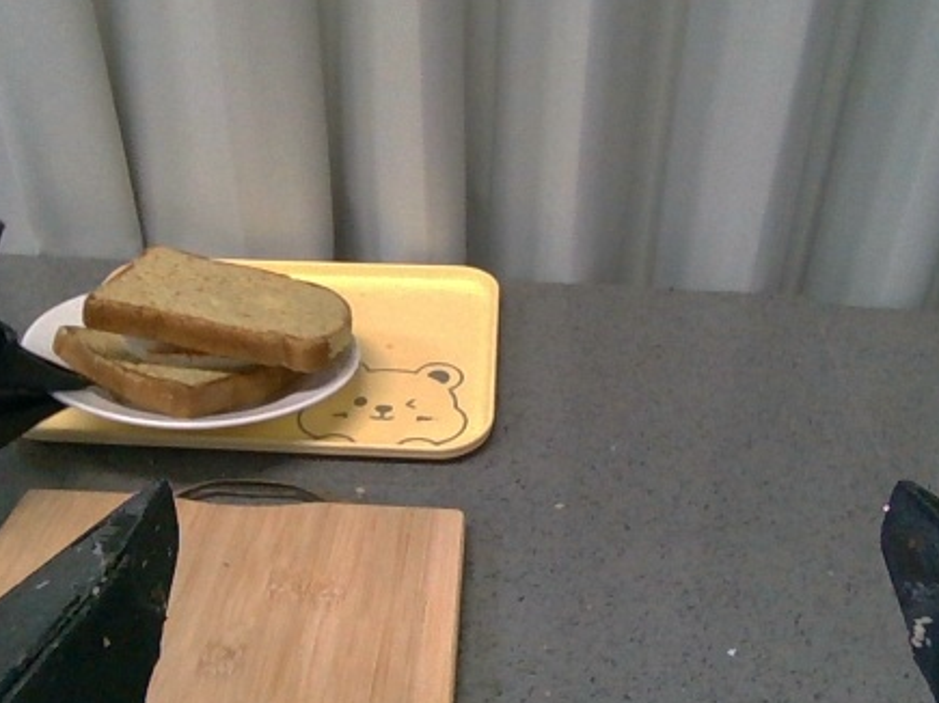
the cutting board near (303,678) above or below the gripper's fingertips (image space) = below
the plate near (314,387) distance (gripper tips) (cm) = 43.3
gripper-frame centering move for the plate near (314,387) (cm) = left 8.7; down 23.3
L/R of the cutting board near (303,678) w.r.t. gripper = left
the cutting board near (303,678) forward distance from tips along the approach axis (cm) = 16.1
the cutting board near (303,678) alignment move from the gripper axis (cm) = left 6.7; down 24.8
